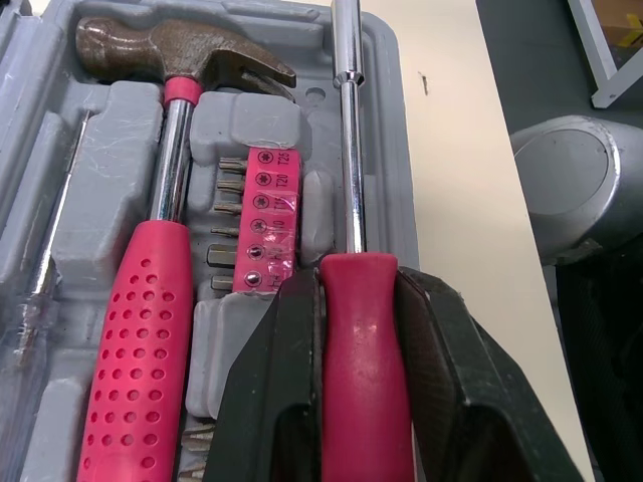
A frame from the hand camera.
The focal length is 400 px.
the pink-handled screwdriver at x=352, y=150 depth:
112mm.
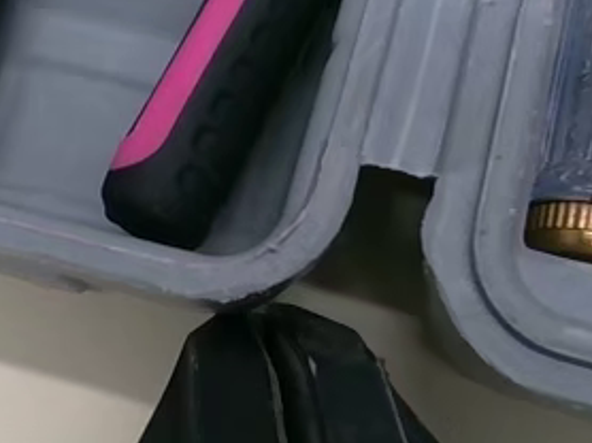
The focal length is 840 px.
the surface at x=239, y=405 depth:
75mm.
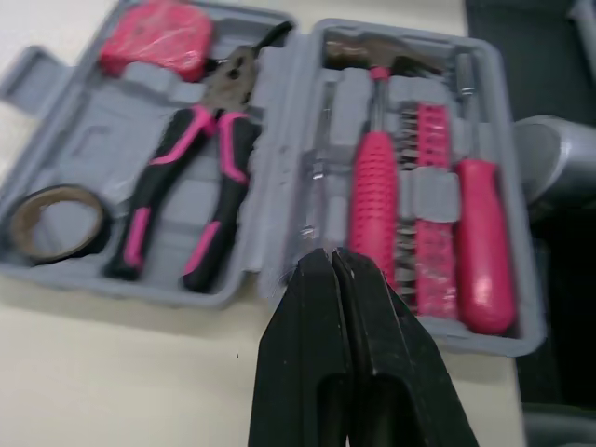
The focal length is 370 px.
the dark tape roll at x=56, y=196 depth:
173mm.
